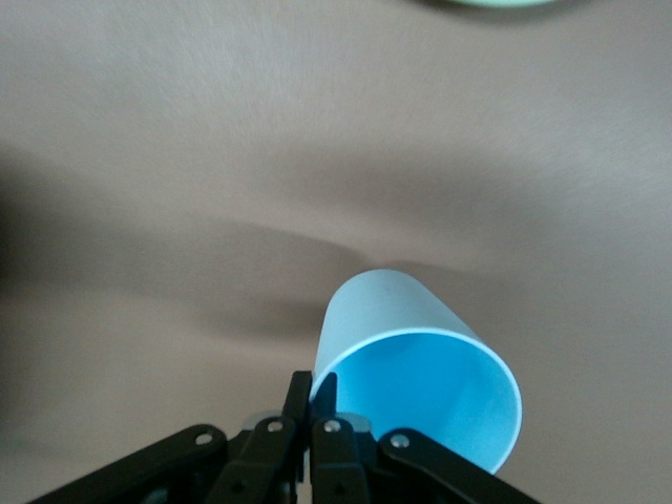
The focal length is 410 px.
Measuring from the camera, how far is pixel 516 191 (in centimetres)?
23.2

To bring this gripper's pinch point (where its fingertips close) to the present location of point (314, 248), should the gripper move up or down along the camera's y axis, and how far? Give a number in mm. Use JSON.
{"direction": "up", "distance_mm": 67}

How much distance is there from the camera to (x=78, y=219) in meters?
0.235

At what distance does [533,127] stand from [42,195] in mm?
278

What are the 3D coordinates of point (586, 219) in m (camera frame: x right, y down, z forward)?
(0.145, -0.021, 0.237)

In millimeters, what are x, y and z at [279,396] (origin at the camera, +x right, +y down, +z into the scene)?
(-40, 95, 276)

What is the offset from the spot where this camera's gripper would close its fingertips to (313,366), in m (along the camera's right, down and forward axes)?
(-0.007, 0.011, 0.104)

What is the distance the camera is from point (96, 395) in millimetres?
275

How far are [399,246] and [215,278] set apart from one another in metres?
0.113

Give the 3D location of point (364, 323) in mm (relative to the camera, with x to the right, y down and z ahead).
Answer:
(9, 24, 147)

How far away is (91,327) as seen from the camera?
0.258 m

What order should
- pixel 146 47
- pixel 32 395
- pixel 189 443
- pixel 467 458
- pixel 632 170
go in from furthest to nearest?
pixel 32 395 > pixel 632 170 > pixel 146 47 > pixel 467 458 > pixel 189 443

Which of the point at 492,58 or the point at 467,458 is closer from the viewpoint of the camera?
the point at 467,458

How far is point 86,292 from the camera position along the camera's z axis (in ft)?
0.820

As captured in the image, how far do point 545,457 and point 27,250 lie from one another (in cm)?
37.3

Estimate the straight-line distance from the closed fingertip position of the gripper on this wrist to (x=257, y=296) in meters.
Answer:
0.103

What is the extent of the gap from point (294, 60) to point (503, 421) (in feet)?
0.628

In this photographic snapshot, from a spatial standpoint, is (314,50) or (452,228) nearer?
(314,50)

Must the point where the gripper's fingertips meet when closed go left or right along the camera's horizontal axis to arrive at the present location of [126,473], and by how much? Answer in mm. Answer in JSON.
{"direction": "left", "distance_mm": 40}

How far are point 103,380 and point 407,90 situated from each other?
265 mm

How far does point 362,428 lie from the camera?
128 millimetres

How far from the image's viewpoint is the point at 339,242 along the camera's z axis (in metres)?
0.241

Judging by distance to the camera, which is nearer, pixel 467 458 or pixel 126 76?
pixel 467 458

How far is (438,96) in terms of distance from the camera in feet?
0.705

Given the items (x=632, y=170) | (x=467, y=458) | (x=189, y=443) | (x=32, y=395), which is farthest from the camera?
(x=32, y=395)

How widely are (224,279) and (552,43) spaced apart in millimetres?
222

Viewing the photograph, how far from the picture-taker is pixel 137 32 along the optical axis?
0.204 meters
